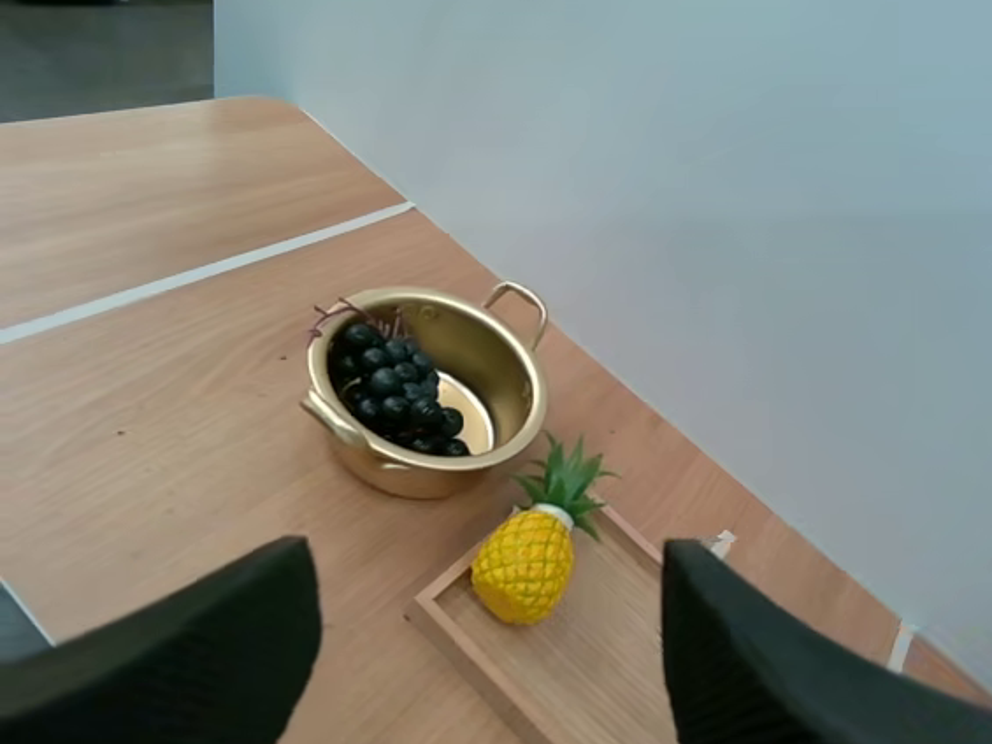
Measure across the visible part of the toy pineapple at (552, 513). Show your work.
Real size ≈ 11.6 cm
Opposite edges: (499, 618), (582, 456)
Size in pixels = √((582 − 499)² + (618 − 456)²) = 182 px
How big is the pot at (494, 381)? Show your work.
Real size ≈ 16.2 cm
Opposite edges: (309, 389), (545, 389)
Size in pixels = 545 − 309 = 236 px
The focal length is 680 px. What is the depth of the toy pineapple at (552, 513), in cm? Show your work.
Distance = focal length × real size / size in pixels = 680 × 11.6 / 182 = 43.3 cm
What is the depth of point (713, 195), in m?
0.52
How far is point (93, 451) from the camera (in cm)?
41.2
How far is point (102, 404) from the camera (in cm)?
43.4
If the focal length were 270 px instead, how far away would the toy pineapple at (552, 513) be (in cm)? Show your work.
Distance = focal length × real size / size in pixels = 270 × 11.6 / 182 = 17.2 cm
